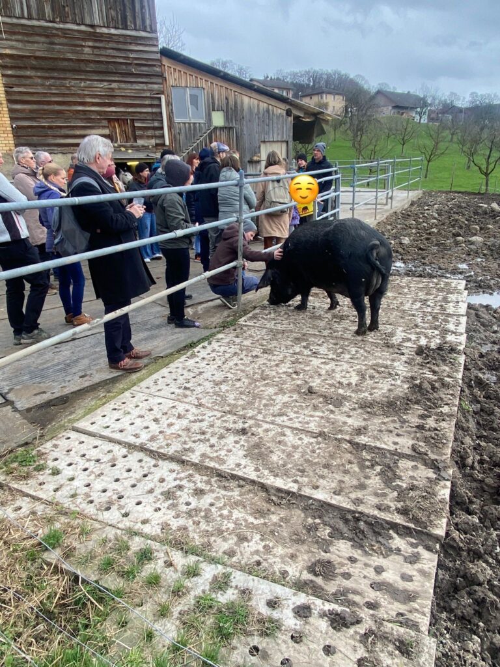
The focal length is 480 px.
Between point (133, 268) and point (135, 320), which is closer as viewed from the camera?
point (133, 268)

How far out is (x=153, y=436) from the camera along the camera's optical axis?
271 centimetres

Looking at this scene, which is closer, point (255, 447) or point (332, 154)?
point (255, 447)

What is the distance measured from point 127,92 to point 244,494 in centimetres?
1249

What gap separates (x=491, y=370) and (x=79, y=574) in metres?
3.59

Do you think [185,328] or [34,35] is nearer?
[185,328]

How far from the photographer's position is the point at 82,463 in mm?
2492

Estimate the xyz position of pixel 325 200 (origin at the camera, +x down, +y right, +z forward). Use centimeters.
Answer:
(-267, 151, 962)

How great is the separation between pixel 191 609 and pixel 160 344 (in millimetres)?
2734

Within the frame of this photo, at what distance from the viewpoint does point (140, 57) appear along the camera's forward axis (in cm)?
1226

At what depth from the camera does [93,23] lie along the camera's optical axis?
445 inches

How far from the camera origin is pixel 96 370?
3695 mm

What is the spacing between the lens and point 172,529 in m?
2.03

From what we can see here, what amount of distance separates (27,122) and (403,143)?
28865 millimetres

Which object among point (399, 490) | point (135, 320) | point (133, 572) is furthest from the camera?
point (135, 320)

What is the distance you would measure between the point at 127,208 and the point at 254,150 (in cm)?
1301

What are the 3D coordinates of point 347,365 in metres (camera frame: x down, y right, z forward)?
(0.24, 0.74, 3.63)

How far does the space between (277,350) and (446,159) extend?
40.9 meters

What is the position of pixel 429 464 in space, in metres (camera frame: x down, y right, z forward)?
(0.67, 0.92, 2.45)

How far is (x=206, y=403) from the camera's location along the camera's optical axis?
3080mm

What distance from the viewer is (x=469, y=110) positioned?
36.4 meters

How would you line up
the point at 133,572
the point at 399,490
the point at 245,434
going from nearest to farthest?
the point at 133,572, the point at 399,490, the point at 245,434

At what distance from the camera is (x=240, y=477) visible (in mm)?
2359
